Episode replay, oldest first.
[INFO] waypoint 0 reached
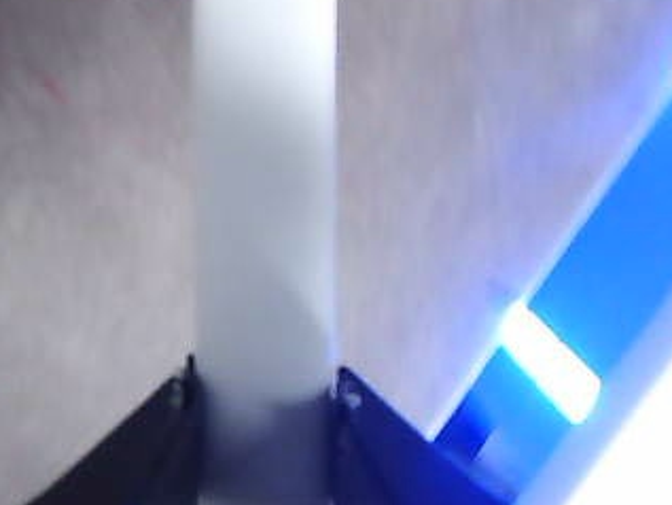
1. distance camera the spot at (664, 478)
about 315 millimetres
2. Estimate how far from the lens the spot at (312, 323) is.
about 120 millimetres
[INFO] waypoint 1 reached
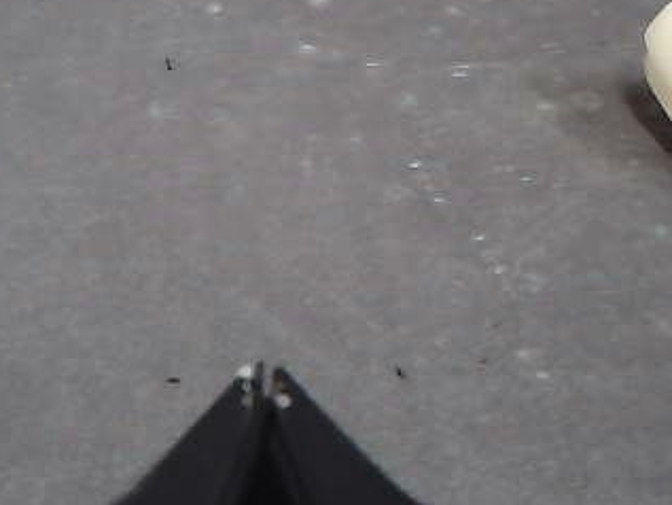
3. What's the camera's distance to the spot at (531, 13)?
about 561 millimetres
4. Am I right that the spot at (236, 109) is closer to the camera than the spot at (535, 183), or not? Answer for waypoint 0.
yep
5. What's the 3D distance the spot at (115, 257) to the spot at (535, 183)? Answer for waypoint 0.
about 123 millimetres
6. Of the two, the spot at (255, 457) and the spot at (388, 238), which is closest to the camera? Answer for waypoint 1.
the spot at (255, 457)
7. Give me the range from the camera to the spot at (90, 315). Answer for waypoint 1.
about 329 millimetres
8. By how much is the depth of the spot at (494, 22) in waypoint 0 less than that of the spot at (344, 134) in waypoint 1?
167 millimetres
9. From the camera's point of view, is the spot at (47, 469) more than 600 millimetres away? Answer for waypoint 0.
nope
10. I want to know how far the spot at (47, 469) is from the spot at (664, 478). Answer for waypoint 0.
about 189 millimetres
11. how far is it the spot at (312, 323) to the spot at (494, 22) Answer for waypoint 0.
about 176 millimetres
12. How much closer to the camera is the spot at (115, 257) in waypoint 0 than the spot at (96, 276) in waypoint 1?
81 millimetres
